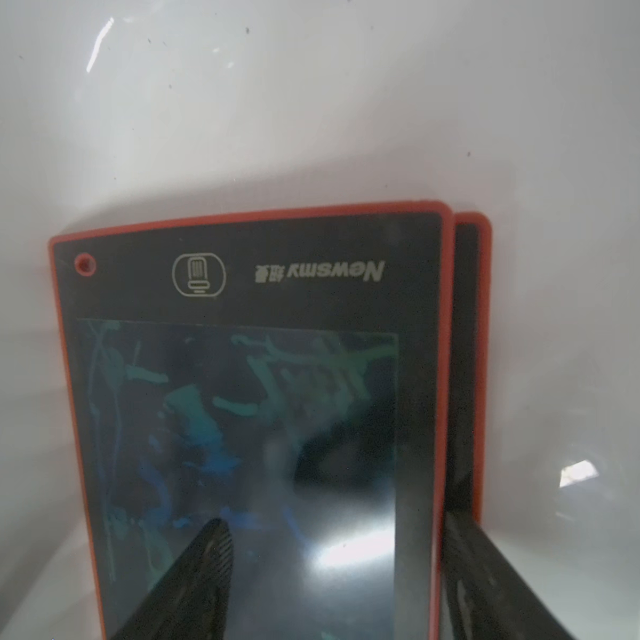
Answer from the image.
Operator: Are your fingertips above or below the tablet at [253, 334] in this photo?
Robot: below
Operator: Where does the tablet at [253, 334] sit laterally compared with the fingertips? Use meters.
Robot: left: 0.014 m
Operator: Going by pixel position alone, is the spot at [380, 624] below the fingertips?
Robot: yes
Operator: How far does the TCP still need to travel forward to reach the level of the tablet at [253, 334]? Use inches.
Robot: 1.1 in
